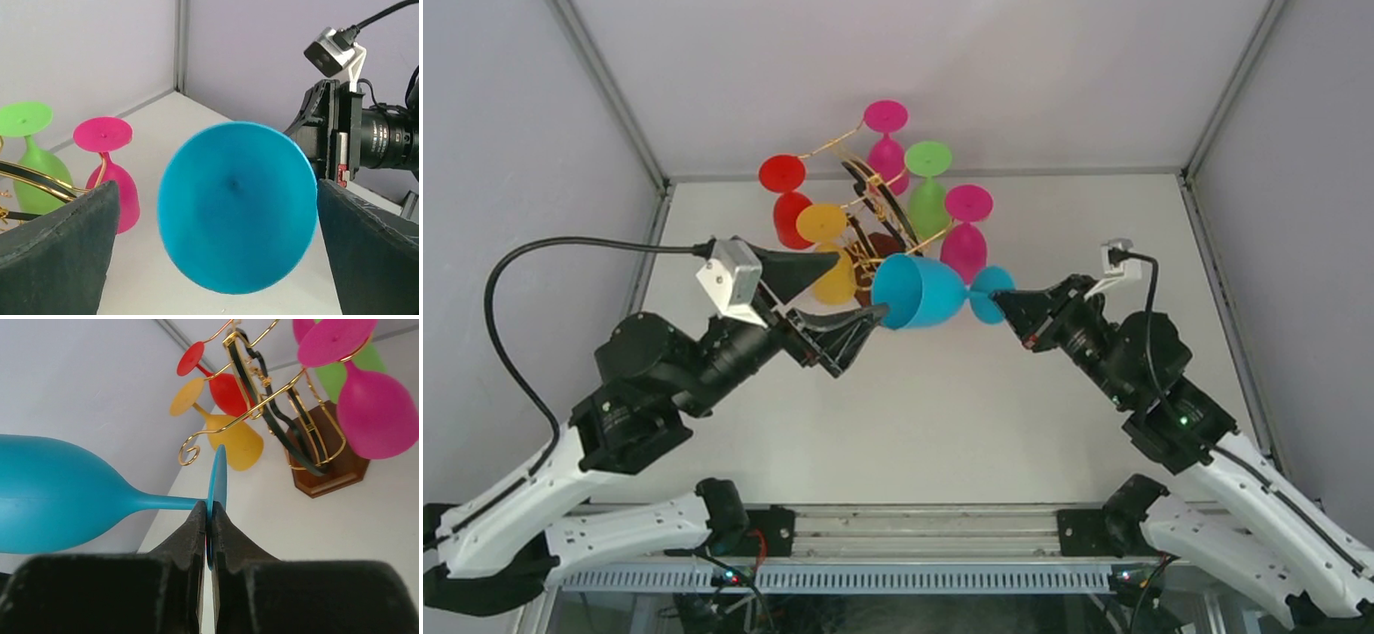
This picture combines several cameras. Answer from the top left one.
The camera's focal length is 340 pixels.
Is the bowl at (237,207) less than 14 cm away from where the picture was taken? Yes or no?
No

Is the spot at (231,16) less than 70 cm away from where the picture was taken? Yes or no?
No

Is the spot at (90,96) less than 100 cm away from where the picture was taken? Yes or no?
Yes

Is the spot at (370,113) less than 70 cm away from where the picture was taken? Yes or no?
Yes

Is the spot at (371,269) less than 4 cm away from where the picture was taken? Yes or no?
No

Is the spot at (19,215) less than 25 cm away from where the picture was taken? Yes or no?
No

